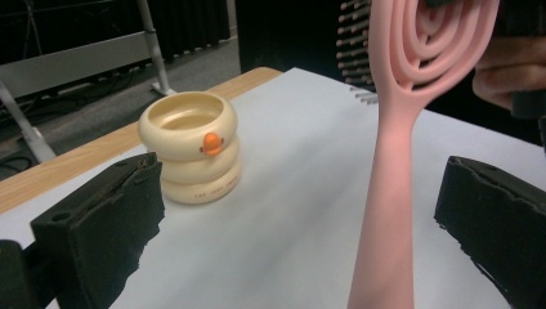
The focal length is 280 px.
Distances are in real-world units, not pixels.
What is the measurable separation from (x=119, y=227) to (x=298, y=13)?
1.208 metres

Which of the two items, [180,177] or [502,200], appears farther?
[180,177]

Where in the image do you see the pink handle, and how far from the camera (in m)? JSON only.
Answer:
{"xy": [393, 187], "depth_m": 0.127}

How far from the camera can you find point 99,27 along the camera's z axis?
161.7cm

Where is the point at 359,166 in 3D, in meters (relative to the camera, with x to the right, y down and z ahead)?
(0.115, 0.016, 0.370)

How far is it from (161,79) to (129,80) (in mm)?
419

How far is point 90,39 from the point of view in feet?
5.278

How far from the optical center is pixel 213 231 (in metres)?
0.293

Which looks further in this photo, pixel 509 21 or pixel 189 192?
pixel 189 192

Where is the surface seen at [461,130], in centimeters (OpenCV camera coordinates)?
(29.4, -3.8, 43.3)

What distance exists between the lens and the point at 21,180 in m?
0.376

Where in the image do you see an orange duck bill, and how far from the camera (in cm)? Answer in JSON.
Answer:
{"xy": [213, 143], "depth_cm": 26.7}

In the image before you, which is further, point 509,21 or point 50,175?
point 50,175

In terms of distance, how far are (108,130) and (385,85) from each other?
5.630 feet

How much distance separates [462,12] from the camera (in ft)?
0.390

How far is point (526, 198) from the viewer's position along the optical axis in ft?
0.207

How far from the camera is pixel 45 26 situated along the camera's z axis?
1.434 m

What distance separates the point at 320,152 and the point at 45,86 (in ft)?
5.155

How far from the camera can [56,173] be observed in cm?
38.5
